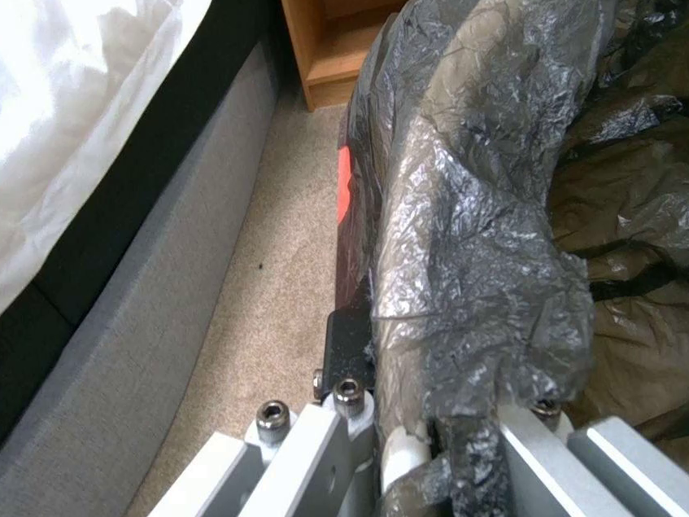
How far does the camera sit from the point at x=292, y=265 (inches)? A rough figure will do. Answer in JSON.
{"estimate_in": 27}
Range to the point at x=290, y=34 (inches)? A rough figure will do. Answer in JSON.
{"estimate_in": 33}
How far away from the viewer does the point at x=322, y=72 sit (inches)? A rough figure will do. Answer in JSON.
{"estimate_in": 36}
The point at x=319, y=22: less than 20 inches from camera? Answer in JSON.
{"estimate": false}
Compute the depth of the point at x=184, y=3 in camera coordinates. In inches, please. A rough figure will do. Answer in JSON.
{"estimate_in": 21}
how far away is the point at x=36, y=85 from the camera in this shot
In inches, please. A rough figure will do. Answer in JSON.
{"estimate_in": 15}
